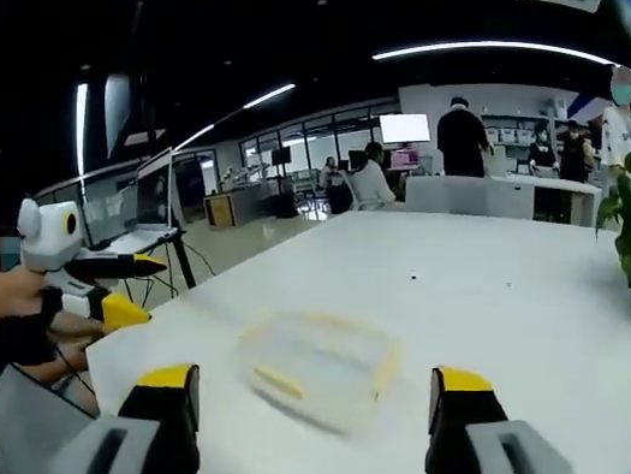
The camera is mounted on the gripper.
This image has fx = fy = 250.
- far object the table at (504,289) vs the container at (320,361): the table
- the surface at (424,444) camera distance: 0.165 meters
- distance from the surface at (262,230) to the table at (504,289): 3.770 meters
- the surface at (251,244) depth: 3.261 meters
